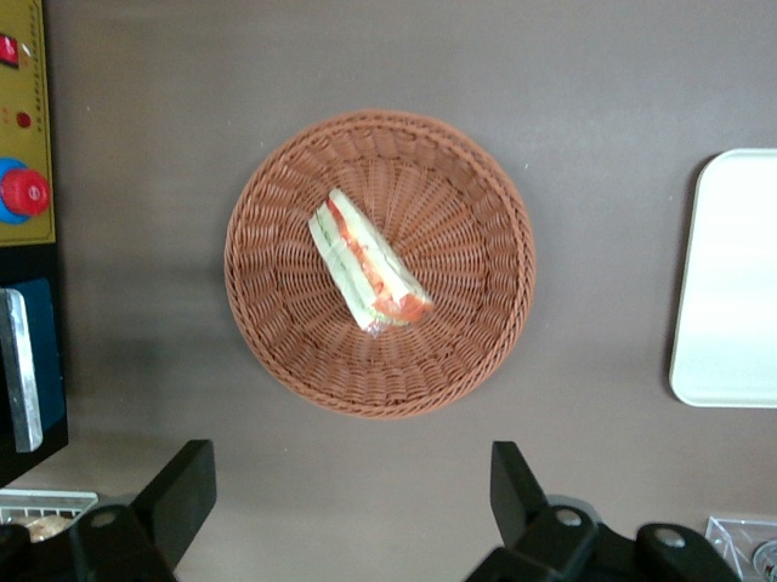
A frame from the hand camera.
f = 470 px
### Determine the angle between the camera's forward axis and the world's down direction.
11 degrees.

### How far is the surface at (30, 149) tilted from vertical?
2 degrees.

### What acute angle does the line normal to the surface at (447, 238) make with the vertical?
3 degrees.

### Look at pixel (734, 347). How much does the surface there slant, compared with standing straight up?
89 degrees.

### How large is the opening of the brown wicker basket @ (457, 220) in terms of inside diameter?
273 mm.

